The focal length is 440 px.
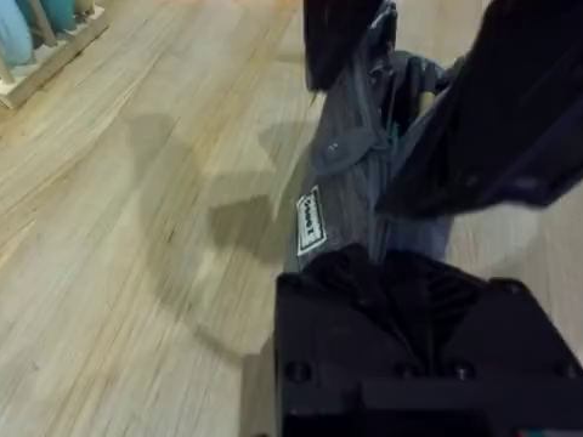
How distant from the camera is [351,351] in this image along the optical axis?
5.14 inches

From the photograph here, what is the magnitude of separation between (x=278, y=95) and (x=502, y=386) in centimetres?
29.6

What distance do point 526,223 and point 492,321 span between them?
198 millimetres

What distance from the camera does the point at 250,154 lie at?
32.1 cm

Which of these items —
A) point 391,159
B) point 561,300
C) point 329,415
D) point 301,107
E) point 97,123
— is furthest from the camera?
point 301,107

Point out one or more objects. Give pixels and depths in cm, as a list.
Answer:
- small white label [309, 223]: 22.8 cm
- bag [349, 182]: 20.7 cm

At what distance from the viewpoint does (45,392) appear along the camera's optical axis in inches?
8.33

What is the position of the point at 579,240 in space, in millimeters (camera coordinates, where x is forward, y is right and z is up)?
(313, 196, -15)

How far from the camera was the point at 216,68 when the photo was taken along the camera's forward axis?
373 mm

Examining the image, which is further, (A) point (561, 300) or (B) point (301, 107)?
(B) point (301, 107)

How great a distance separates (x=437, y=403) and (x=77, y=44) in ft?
1.237

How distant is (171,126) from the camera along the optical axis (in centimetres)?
32.7

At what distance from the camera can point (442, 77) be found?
1.081 ft

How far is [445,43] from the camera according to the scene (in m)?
0.436

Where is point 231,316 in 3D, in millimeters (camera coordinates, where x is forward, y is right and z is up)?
(248, -34, -55)

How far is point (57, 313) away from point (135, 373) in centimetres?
5.6

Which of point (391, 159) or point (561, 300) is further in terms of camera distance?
point (561, 300)

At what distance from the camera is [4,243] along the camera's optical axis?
25.5 cm
